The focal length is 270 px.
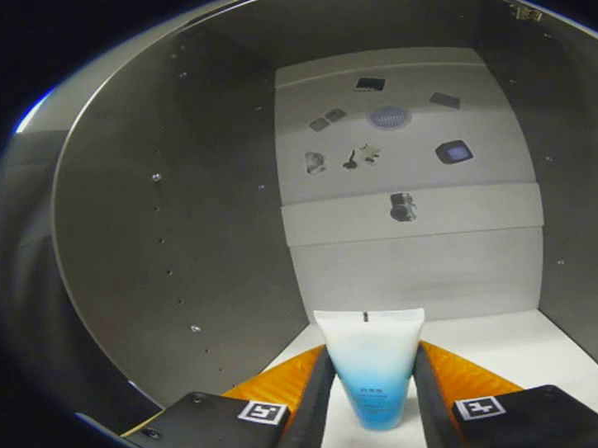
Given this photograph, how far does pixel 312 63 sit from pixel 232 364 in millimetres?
589

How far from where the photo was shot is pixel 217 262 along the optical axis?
284mm

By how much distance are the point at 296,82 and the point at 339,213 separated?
319mm

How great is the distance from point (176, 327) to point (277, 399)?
0.530ft

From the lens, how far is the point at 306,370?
0.108 m

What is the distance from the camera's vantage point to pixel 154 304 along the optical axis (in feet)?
0.634

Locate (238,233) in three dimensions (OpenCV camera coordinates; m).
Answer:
(-0.076, 0.011, 0.331)

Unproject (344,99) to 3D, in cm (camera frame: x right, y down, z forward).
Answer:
(6.5, -25.6, 43.1)

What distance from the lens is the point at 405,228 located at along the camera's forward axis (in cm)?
37.2

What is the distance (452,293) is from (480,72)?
0.457 metres

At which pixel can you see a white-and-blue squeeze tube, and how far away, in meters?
(372, 364), 0.109 meters

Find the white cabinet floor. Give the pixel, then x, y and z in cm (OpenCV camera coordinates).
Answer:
(521,347), at (24.8, 16.2, 20.0)

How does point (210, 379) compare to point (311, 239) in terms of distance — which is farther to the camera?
point (311, 239)

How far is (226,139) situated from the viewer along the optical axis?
1.106 ft

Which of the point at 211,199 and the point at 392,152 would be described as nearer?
the point at 211,199

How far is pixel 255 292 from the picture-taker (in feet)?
1.091

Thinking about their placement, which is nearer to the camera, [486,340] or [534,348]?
[534,348]

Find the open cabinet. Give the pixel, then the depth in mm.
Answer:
[166,219], 230 mm

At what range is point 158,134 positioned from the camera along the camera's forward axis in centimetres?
22.7

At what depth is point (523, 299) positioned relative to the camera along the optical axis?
0.965ft
